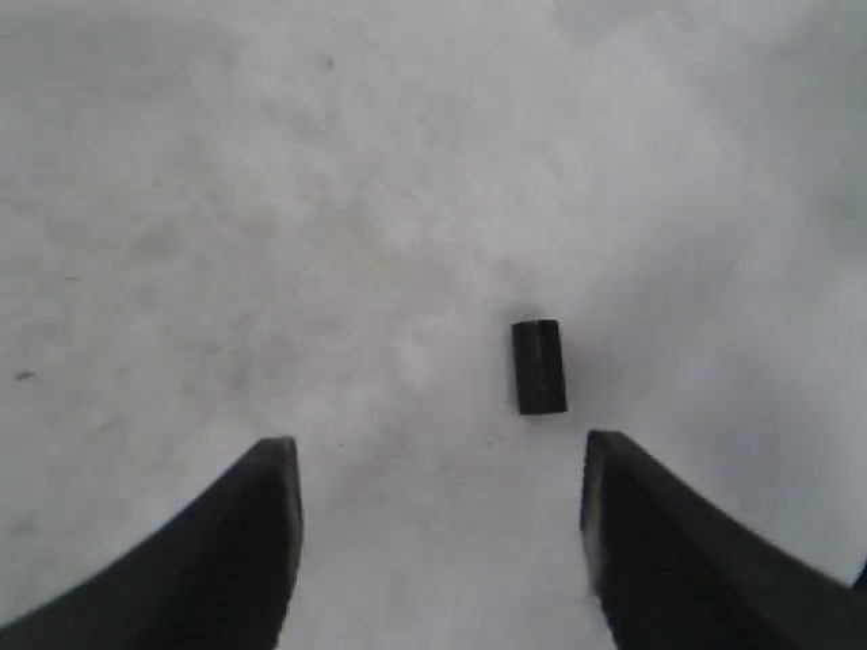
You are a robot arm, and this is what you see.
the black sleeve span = 3.6 cm
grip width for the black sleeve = 1.8 cm
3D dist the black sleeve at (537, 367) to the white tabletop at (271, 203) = 11.8 cm
